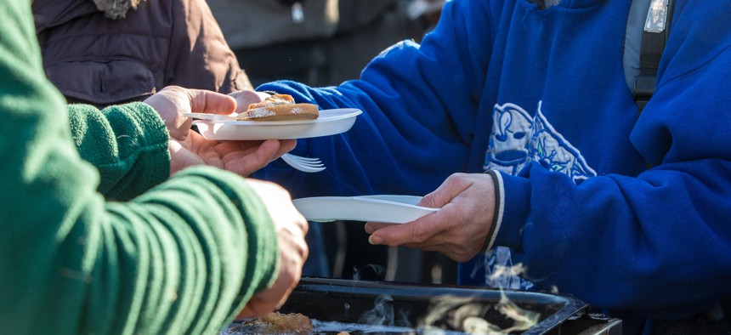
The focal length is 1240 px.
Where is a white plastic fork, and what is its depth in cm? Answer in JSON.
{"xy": [303, 163], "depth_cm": 156.0}
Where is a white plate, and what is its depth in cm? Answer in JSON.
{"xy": [280, 127], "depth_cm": 148.3}
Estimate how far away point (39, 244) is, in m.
0.958
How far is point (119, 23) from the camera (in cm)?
182.3
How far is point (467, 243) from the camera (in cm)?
140.9
